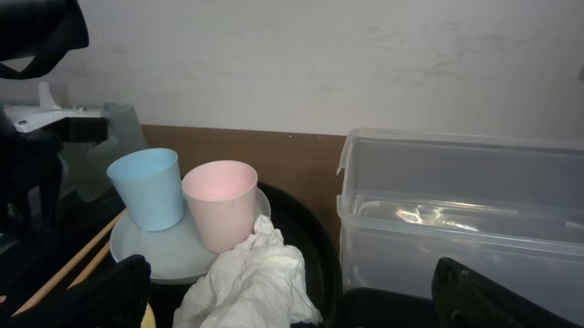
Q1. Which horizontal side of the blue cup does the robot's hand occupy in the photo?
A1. Right.

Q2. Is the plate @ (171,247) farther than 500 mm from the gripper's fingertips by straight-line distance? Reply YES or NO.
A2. NO.

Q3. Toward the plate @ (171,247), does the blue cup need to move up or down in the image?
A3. Down.

